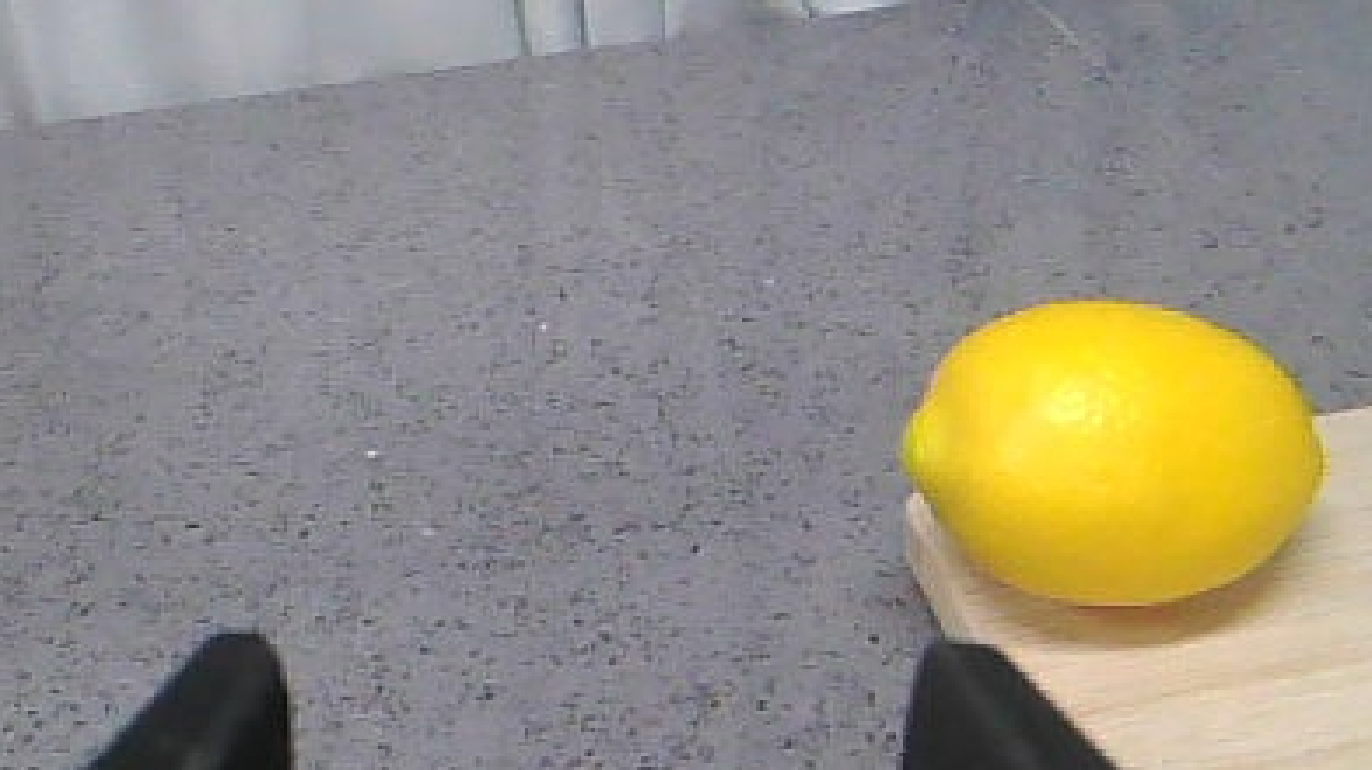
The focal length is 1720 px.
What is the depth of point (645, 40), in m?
0.704
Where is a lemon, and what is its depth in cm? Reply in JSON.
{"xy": [1111, 449], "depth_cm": 33.9}
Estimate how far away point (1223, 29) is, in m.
0.671
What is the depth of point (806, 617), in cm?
41.0
